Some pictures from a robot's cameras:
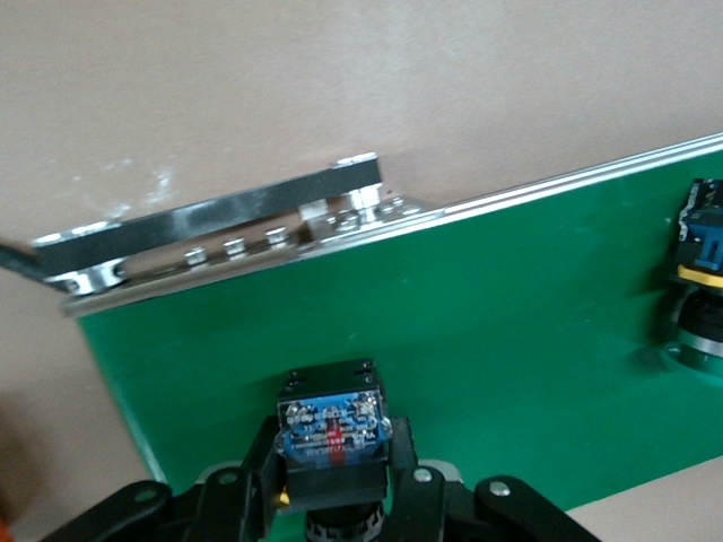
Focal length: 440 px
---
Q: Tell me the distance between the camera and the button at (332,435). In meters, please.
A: 0.136 metres
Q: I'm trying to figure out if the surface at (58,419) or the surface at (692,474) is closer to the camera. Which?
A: The surface at (58,419)
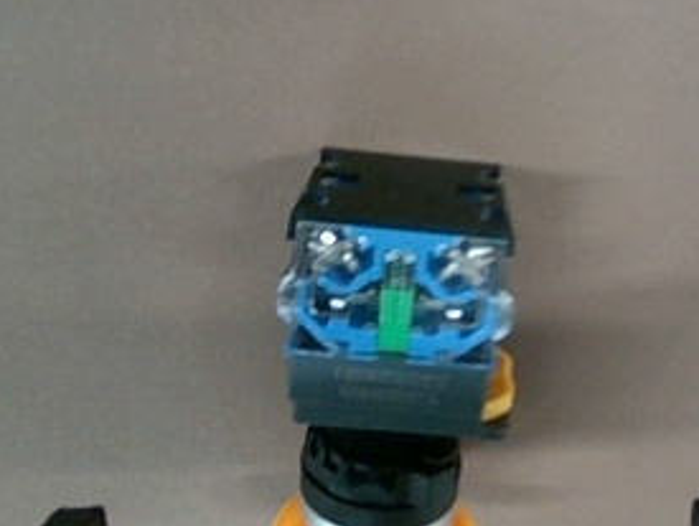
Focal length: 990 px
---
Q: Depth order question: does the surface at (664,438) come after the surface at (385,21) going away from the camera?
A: Yes
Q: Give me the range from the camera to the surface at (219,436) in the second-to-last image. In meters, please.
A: 0.164 metres
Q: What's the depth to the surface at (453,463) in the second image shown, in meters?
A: 0.175 metres
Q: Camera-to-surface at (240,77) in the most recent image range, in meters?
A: 0.168 metres
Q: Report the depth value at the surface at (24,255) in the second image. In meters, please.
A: 0.189 metres
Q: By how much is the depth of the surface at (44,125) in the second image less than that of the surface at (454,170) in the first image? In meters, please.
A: 0.049 metres
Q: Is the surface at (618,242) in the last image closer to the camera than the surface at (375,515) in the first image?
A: No
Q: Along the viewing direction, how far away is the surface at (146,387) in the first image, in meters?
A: 0.154 metres
